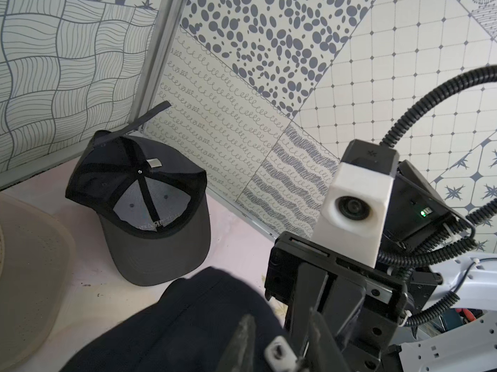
Which way is the beige cap, left or right of the gripper jaws?
Left.

Report the distance the beige cap lies ahead of the fingertips along the gripper's heading.
4.7 inches.

